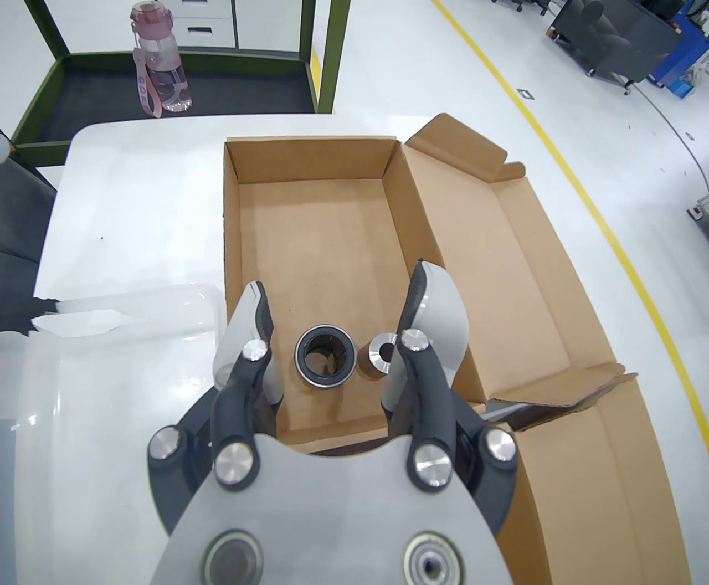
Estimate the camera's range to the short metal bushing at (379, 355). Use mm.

242mm

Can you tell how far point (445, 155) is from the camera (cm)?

36.4cm

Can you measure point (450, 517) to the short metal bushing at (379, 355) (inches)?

7.6in

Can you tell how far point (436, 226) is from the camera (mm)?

292mm

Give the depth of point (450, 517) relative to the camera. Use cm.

5.0cm

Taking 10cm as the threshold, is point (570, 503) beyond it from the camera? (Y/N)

Y

